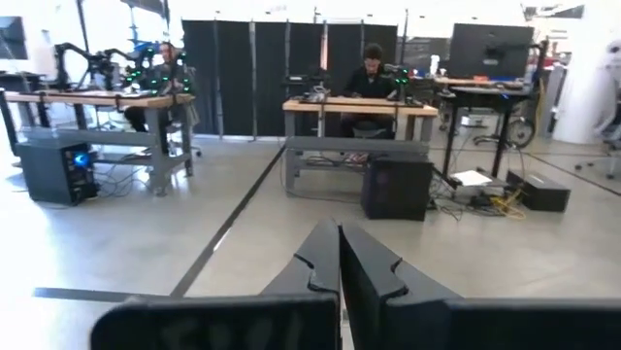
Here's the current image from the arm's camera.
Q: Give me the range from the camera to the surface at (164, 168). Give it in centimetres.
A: 275.8 cm.
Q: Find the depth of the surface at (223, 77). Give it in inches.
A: 173.3 in.
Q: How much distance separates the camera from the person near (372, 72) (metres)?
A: 2.933 m.
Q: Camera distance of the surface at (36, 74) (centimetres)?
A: 261.5 cm.
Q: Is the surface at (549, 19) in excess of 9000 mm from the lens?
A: No.
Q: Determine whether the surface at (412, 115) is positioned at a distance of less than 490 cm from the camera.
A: Yes.
